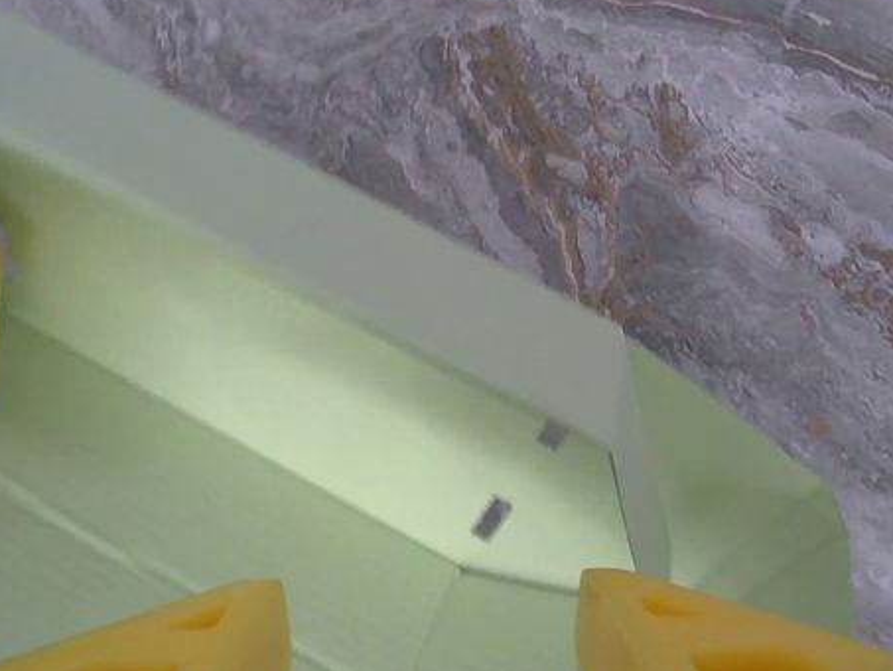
Would a person carrying the marble at pixel (726, 89) over to the paper box at pixel (261, 377) have to move it toward the right or the left side of the photo? left
quick depth q: does the marble at pixel (726, 89) need to go farther from the cam or closer to the cam to get to the paper box at pixel (261, 377)? closer
Considering only the image's vertical axis, to reach the marble at pixel (726, 89), which way does the paper box at pixel (261, 377) need to move? up
